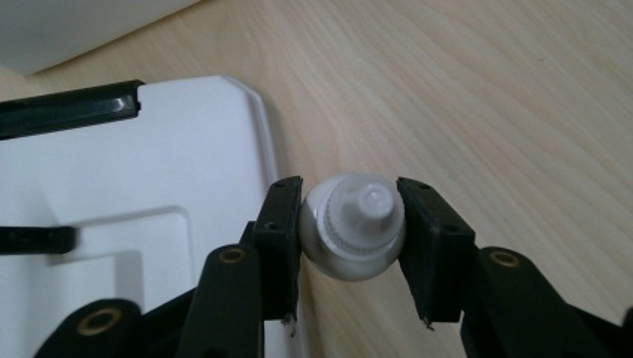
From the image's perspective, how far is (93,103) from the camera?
0.15 meters

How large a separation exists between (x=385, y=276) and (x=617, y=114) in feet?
0.52

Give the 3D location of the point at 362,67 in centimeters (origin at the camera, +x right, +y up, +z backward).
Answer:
(2.6, 6.4, -18.6)

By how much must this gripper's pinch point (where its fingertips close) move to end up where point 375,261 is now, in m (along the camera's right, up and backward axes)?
(0.006, -0.015, 0.029)

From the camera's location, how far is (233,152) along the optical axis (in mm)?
143

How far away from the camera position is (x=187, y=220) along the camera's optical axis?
13.8 cm

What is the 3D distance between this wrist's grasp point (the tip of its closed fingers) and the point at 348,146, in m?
0.07

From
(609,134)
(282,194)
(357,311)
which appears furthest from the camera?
(609,134)

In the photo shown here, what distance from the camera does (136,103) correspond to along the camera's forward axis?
149 millimetres

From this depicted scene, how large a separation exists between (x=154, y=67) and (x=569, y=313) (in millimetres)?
209

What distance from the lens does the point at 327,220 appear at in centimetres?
8.0

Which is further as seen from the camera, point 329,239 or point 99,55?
point 99,55

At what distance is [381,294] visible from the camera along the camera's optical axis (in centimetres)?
15.5

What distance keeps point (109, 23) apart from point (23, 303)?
141 mm

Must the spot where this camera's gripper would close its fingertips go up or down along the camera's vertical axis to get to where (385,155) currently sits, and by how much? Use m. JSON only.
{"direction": "up", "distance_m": 0.019}

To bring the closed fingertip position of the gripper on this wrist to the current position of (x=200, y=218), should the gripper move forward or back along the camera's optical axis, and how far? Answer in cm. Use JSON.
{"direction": "forward", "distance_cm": 2.4}

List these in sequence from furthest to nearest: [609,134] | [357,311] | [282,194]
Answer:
1. [609,134]
2. [357,311]
3. [282,194]

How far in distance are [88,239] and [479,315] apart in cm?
15.0

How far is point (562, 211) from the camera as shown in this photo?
165mm

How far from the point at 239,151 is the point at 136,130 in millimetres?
48

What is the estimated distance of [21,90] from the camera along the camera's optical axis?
183 mm

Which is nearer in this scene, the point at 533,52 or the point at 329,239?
the point at 329,239

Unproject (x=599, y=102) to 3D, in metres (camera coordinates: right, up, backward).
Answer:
(0.158, 0.043, -0.180)

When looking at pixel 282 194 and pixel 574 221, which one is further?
pixel 574 221

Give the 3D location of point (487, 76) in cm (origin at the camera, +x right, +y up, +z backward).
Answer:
(9.8, 5.8, -18.4)

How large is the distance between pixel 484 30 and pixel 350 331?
185 mm

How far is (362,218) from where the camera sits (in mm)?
75
